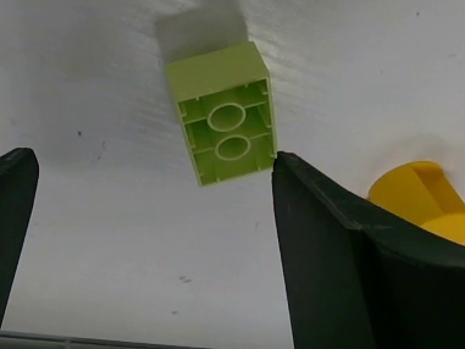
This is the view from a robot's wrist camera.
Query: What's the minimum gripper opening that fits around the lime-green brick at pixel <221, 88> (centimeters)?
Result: Just about 3cm.
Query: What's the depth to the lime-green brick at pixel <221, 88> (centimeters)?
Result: It's 15cm away.
